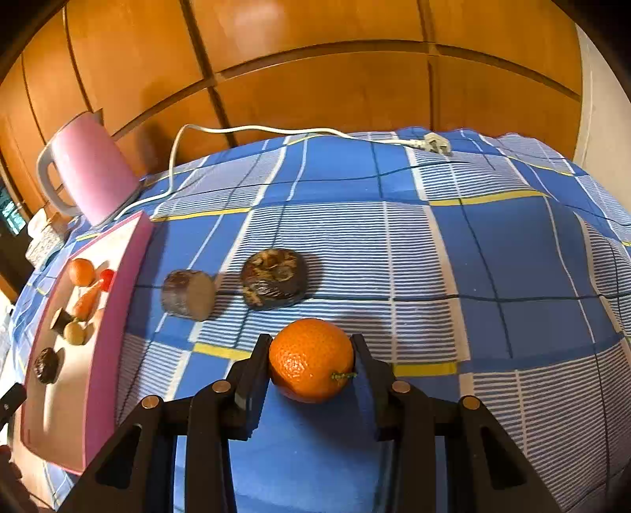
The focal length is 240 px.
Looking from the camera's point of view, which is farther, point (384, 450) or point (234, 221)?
point (234, 221)

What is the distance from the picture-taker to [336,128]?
37.3cm

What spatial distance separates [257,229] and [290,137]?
0.213 meters

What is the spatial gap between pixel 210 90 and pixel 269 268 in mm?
425

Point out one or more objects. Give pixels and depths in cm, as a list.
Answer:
- cut brown cylinder [187,294]: 14.3 cm
- pink-rimmed tray [114,308]: 15.9 cm
- dark round fruit [274,284]: 14.7 cm

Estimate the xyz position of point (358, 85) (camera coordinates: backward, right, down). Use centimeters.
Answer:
(-30.3, 8.0, -31.4)

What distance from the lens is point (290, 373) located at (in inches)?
3.46

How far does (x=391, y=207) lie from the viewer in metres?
0.205

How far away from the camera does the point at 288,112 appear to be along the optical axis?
1.187ft

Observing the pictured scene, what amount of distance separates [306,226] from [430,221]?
109 millimetres

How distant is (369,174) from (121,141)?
0.615m

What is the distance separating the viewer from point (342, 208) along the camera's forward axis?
0.216 meters

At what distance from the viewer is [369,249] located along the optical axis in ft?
0.593

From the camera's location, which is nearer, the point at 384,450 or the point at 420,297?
the point at 384,450

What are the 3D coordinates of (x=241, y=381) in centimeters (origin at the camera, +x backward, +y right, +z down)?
(-7.6, -2.3, 3.6)

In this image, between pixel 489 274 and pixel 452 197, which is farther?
pixel 452 197

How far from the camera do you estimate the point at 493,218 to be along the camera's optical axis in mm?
171

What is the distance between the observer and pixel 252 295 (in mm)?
151
